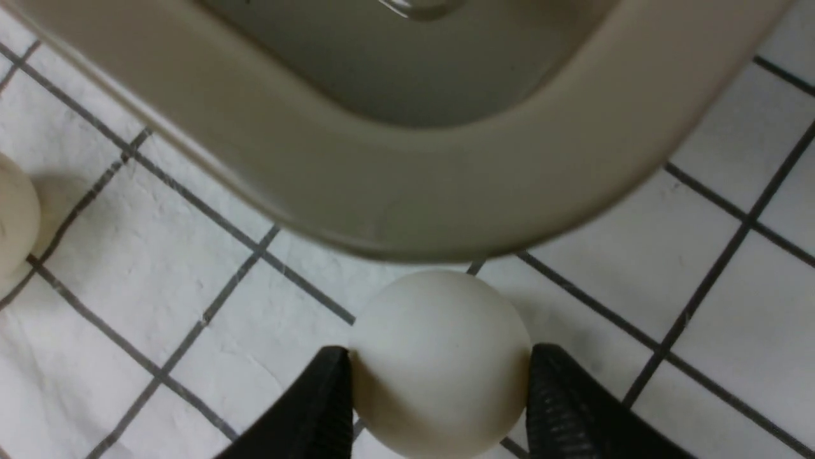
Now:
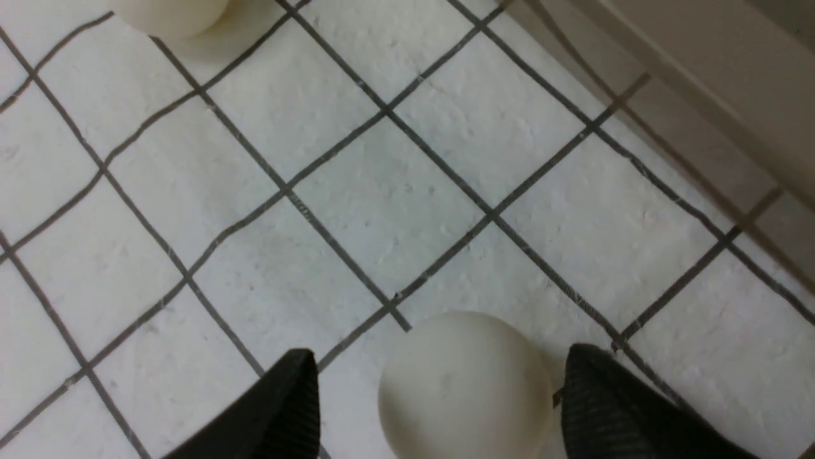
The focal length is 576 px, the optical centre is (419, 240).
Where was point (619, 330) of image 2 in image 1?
[131, 142]
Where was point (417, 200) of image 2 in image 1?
out of view
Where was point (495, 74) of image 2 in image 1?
out of view
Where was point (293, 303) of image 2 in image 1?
out of view
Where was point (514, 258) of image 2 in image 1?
[38, 97]
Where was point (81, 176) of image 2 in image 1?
out of view
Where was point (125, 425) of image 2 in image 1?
out of view
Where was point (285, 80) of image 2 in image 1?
out of view
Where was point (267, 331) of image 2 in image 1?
out of view
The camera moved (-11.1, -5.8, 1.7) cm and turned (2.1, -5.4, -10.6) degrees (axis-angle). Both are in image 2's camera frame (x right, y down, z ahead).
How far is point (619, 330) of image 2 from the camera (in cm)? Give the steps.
Same point in image 1: (131, 142)
Lens distortion: small
Without the rotation = (131, 142) rotated by (-2.1, 5.4, 10.6) degrees = (217, 123)
Disparity in x = 217 - 619 = -402 px
Pixels from centre = 217 - 419 = -202 px
Depth = (focal length * move right - pixels from centre * move ahead) / disparity = (576 * (-11.1) - (-202) * 1.7) / (-402) = (-6393.6 - (-343.4)) / (-402) = -6050.2 / (-402) = 15.1 cm
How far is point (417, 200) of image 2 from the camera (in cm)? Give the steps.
Same point in image 1: out of view, so can't triangulate
Depth by eye: about 16.8 cm
